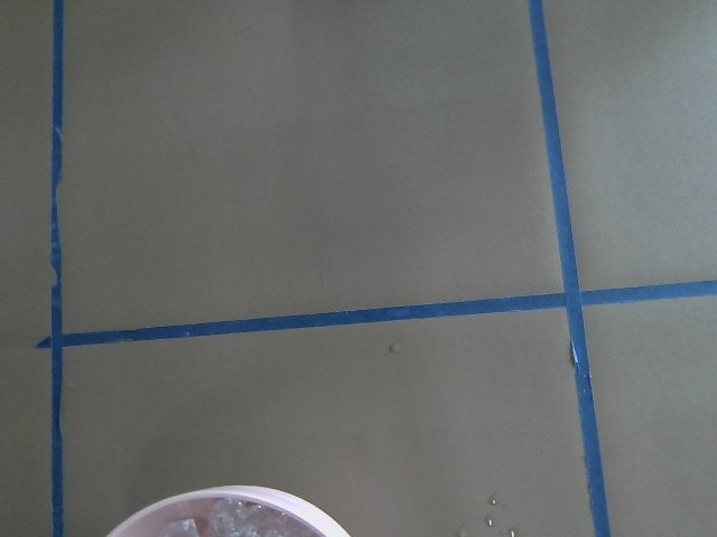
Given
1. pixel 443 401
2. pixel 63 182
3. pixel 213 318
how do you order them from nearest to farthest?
pixel 443 401
pixel 213 318
pixel 63 182

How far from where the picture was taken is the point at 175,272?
41.3 cm

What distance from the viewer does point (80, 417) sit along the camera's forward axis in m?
0.411

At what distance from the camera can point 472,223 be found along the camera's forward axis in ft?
1.254

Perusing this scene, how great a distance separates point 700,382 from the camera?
349mm

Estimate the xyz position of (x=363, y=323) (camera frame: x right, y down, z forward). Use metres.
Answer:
(0.003, 0.043, 0.386)

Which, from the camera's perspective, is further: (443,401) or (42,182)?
(42,182)

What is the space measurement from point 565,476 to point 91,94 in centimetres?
47.9

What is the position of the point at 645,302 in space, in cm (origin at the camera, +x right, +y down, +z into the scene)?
(19.9, 2.5, 36.0)

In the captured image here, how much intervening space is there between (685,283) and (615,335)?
5.9cm

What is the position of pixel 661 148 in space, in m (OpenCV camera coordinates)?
(0.215, -0.085, 0.369)

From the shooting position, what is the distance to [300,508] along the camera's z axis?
11.65 inches

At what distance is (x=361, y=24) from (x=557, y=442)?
347 mm

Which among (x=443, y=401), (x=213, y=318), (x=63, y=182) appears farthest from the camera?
(x=63, y=182)

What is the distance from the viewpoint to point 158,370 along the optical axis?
0.406m

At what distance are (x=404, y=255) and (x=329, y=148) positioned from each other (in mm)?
103

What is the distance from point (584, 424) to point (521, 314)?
0.085 meters

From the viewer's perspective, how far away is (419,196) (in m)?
0.390

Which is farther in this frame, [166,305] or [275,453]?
[166,305]

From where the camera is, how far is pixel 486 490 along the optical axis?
36.1cm

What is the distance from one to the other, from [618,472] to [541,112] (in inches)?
10.23

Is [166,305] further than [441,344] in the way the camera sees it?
Yes

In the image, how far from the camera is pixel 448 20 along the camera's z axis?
401 mm
